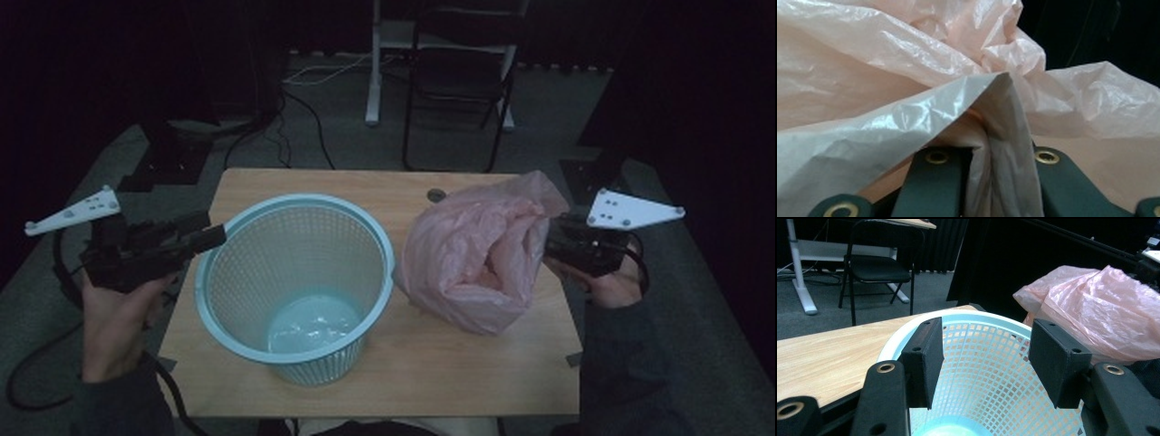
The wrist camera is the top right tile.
Input: Point (813, 149) is it farther from camera than point (1148, 0)?
Output: No.
Input: What's the camera depth reading for point (1060, 33) (meters)?
Output: 1.55 meters.
Input: How far do you reckon point (1132, 12) is from point (813, 149) (meters)?
Output: 1.83 meters.
